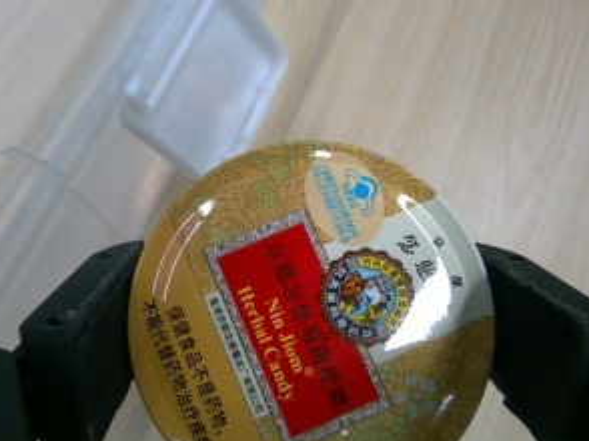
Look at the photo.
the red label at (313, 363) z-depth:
7.7 centimetres
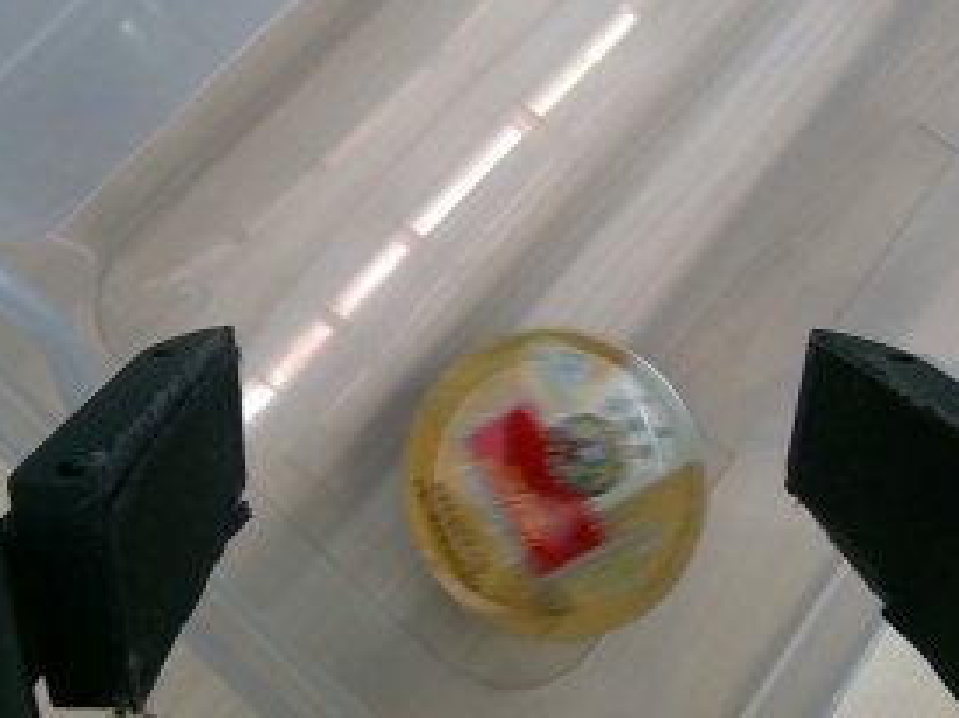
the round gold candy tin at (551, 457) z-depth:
18.1 centimetres
